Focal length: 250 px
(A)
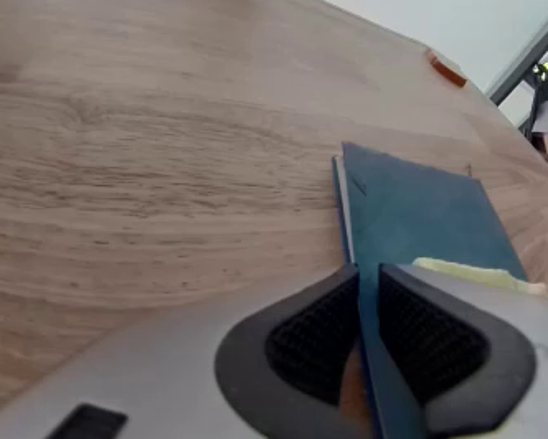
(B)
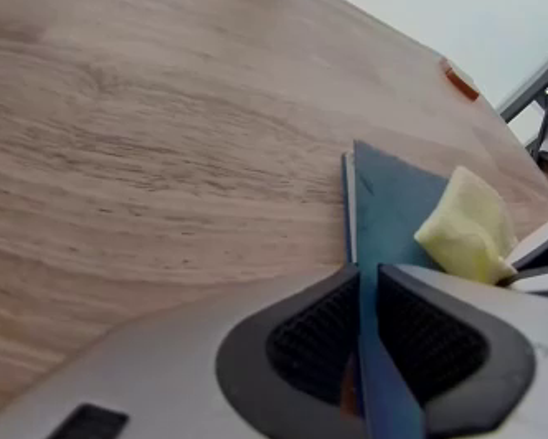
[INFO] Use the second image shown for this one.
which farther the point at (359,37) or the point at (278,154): the point at (359,37)
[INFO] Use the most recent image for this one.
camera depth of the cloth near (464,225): 121 mm
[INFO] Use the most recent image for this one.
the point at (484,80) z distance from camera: 887 mm
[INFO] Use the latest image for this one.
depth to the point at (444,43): 731 mm
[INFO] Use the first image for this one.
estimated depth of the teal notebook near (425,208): 135 mm
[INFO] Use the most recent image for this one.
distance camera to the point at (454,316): 60 mm
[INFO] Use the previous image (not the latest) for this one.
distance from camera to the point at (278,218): 130 mm
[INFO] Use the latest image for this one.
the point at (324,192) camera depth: 140 mm
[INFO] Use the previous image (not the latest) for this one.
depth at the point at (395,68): 290 mm
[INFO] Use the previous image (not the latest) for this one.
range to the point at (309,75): 204 mm
